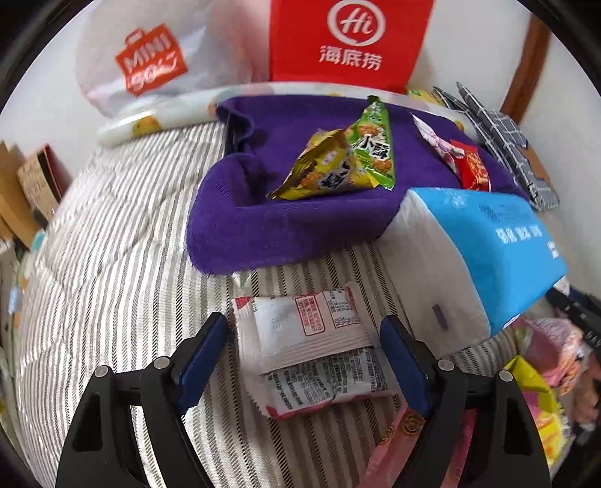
> dist the yellow packet @ x=319, y=173 to the purple towel @ x=293, y=210, in inches? Number only.
1.6
> Could you estimate how far the white snack packet @ x=316, y=345 is from the camera, in inches? Number only.
3.8
> Find the real distance, not the image one, between the red packet @ x=471, y=169 and pixel x=152, y=225. Measure in inches. Number only.
12.4
